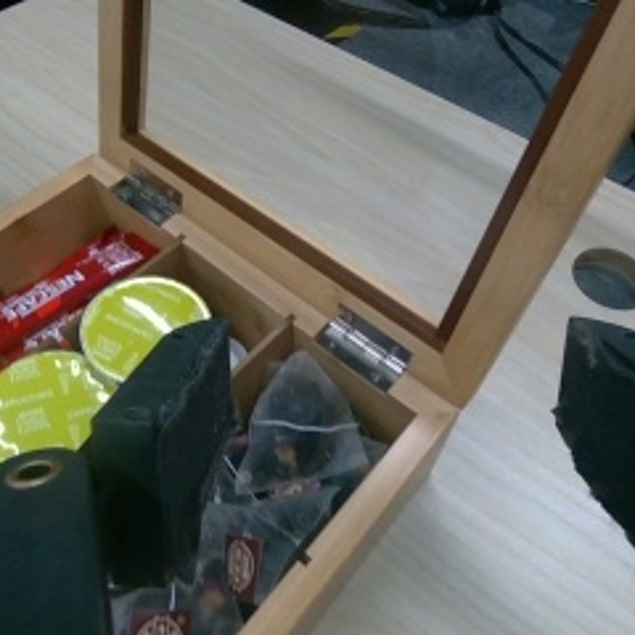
Next, the distance between the lid near [422, 207] and the hinge near [353, 337]. (Unit: inches) Just the number. Answer: 2.4
Planning a pinch grasp on the hinge near [353, 337]: how wide is it? (Unit: inches) Just the number. Answer: 0.7
The hinge near [353, 337] — real length? (Unit: inches) Just the number. Answer: 1.5
